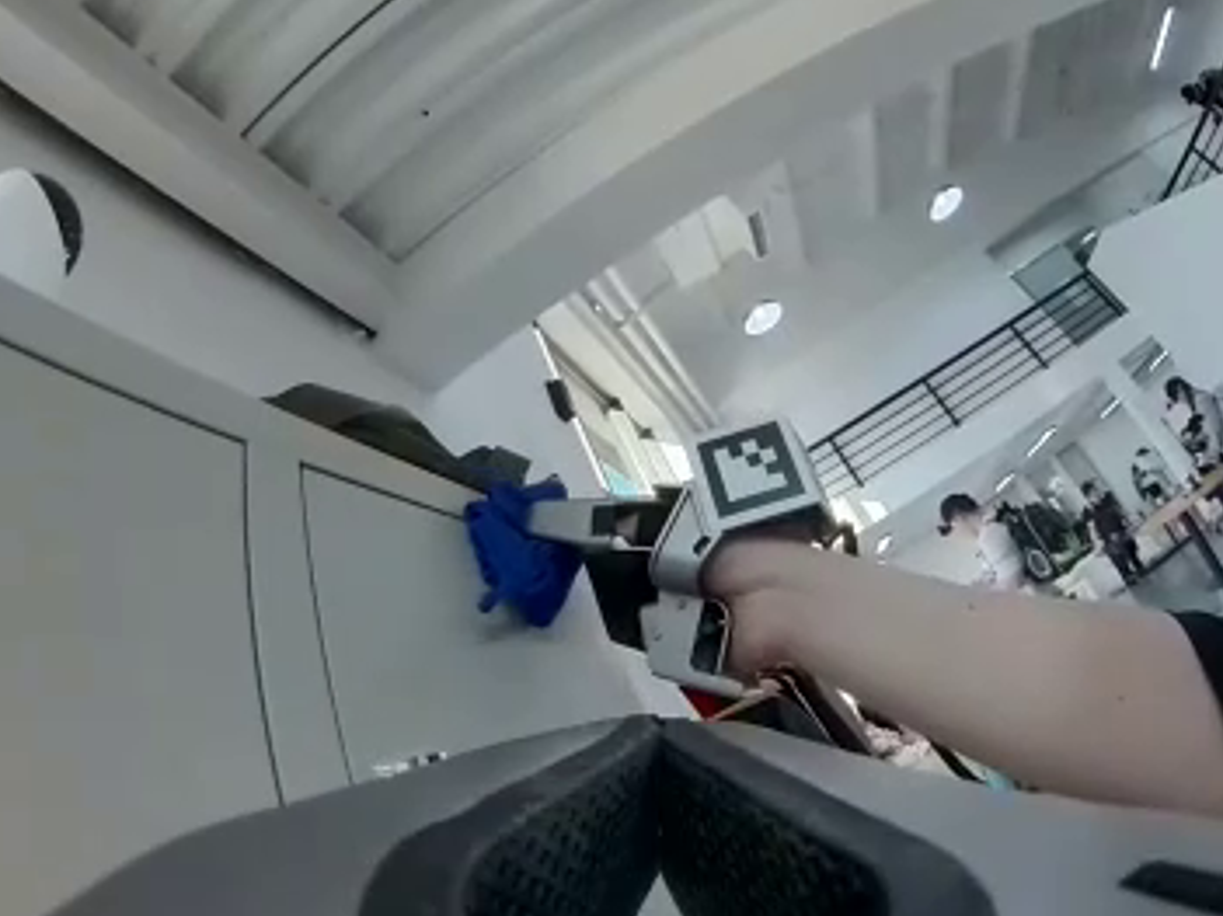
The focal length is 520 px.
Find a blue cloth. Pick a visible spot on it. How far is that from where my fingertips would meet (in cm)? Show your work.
Where the fingertips would meet: pixel (692, 713), depth ≈ 11.0 cm
Blue cloth: pixel (520, 555), depth ≈ 33.9 cm
Ahead = object depth − fingertip depth = 33.9 − 11.0 = 22.9 cm
Right of the fingertips ≈ -9.7 cm
Down from the fingertips ≈ 0.2 cm
Total distance = √(ahead² + right² + down²) = √(22.9² + (-9.7)² + 0.2²) = 24.9 cm
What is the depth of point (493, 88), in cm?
101.0
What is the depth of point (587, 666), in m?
0.387
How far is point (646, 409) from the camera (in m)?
5.408
